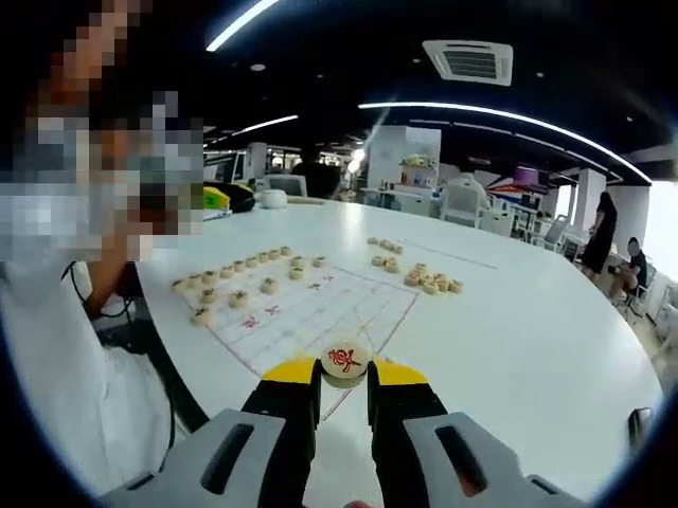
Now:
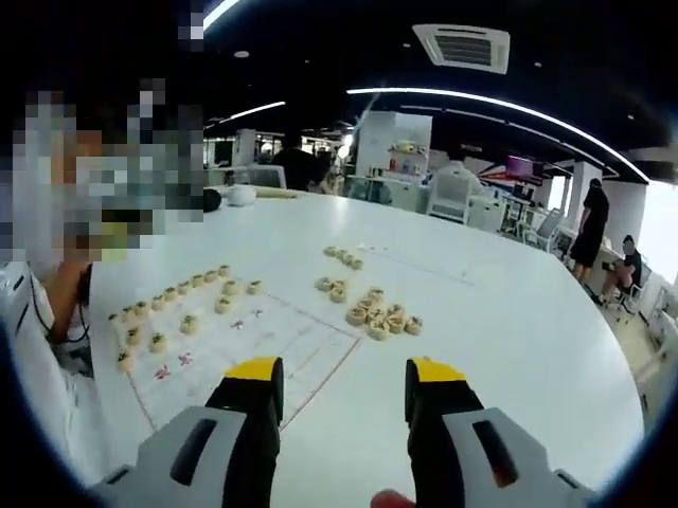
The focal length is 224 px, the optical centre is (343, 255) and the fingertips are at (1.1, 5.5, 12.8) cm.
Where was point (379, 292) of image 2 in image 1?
[423, 266]
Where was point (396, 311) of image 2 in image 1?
[440, 276]
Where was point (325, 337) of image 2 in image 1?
[391, 292]
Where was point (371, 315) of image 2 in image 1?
[423, 279]
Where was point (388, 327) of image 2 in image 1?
[438, 286]
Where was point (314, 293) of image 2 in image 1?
[370, 267]
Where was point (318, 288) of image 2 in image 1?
[372, 264]
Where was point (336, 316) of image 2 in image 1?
[395, 281]
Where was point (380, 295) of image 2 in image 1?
[425, 268]
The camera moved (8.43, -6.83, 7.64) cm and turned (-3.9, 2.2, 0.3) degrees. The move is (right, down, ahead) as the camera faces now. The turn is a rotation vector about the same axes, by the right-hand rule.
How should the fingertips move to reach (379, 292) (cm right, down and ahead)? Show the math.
Match in image 1: (423, 266)
Lens distortion: small
With the camera's turn undone = (423, 266) rotated by (3.9, -2.2, -0.3) degrees = (413, 250)
Disparity in y = 250 − 292 = -42 px
Pixels from centre = 250 − 255 = -5 px
Depth = (focal length × move down − pixels from centre × move ahead) / disparity = (224 × (-6.83) − (-5) × 7.64) / (-42) = (-1529.92 − (-38.2)) / (-42) = -1491.72 / (-42) = 35.5 cm
Right of the camera ≈ 5.8 cm
Down from the camera ≈ 6.0 cm
From the fingertips = (right, down, depth) − fingertips = (5.8, 6.0, 35.5) − (1.1, 5.5, 12.8) = (4.7, 0.5, 22.7) cm
Between the fingers? no
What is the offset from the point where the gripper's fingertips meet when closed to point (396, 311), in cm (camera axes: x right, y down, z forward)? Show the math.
Match in image 1: (440, 276)
Lens distortion: small
With the camera's turn undone = (440, 276) rotated by (3.9, -2.2, -0.3) degrees = (430, 260)
Disparity in y = 260 − 311 = -51 px
Pixels from centre = 260 − 255 = 5 px
Depth = (focal length × move down − pixels from centre × move ahead) / disparity = (224 × (-6.83) − 5 × 7.64) / (-51) = (-1529.92 − 38.2) / (-51) = -1568.12 / (-51) = 30.7 cm
Right of the camera ≈ 7.6 cm
Down from the camera ≈ 8.0 cm
From the fingertips = (right, down, depth) − fingertips = (7.6, 8.0, 30.7) − (1.1, 5.5, 12.8) = (6.5, 2.5, 17.9) cm
Between the fingers? no
